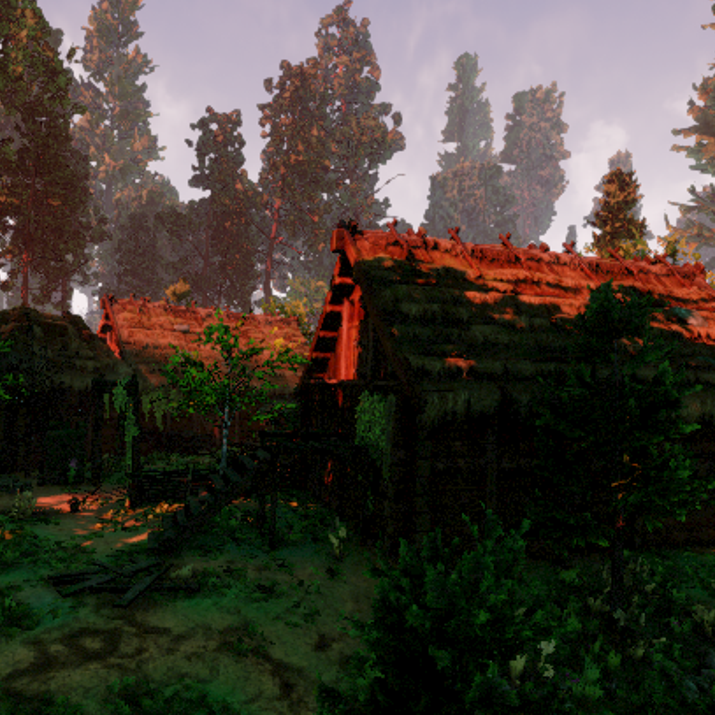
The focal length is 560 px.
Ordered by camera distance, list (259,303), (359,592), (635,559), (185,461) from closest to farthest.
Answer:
(359,592) < (635,559) < (185,461) < (259,303)

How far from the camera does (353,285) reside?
16196 millimetres

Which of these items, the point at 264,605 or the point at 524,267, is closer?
the point at 264,605

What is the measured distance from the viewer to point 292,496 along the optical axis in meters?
17.6

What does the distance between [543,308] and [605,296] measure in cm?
470

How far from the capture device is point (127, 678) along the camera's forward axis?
6847 mm

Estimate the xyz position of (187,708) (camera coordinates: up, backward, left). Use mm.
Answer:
(-4339, -6600, 2122)

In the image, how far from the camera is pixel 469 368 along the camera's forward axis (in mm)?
12403

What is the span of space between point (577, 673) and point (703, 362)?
9.32 m

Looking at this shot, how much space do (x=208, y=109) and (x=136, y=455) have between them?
219 ft

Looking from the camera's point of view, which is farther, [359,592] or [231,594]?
[359,592]

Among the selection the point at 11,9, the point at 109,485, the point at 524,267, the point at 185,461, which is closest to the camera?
the point at 524,267

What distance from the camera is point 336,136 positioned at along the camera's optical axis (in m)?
72.7

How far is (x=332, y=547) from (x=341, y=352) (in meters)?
6.73

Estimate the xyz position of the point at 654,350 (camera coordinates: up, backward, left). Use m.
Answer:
(0.10, -10.19, -5.05)

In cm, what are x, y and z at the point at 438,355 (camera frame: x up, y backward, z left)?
(2, -1243, -169)

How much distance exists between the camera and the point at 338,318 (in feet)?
57.0

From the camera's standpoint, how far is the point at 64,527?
12.9 meters

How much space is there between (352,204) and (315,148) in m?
8.78

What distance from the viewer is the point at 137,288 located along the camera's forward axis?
6987cm

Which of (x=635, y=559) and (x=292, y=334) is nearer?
(x=635, y=559)

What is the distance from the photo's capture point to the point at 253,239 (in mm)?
70991

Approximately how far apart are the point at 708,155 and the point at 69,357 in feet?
277
